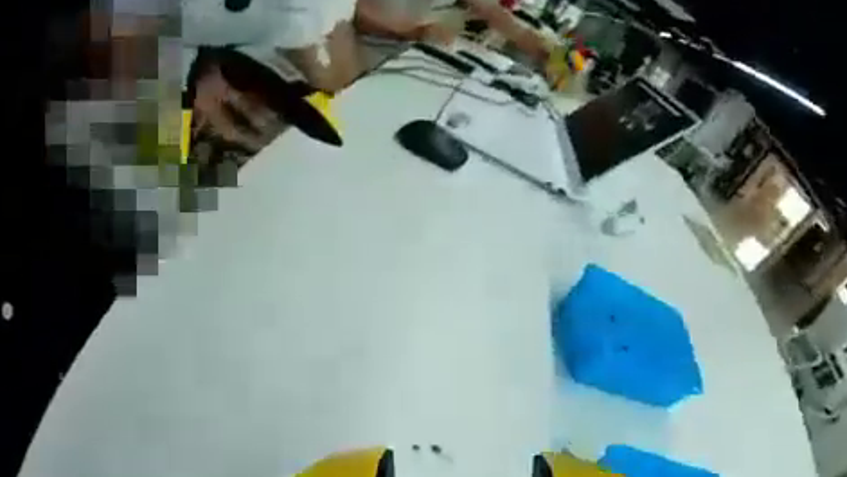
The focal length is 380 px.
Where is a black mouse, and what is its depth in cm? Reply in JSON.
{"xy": [423, 135], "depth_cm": 46.4}
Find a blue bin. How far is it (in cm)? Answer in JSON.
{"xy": [635, 369], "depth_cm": 32.0}
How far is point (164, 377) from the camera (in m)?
0.177
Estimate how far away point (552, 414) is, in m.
0.303
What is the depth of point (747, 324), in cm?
71.2
